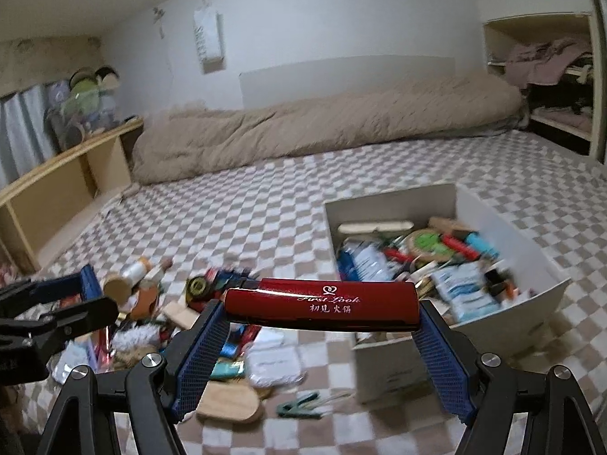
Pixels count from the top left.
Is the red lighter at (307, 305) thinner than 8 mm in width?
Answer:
no
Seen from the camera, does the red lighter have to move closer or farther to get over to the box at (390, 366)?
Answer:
farther
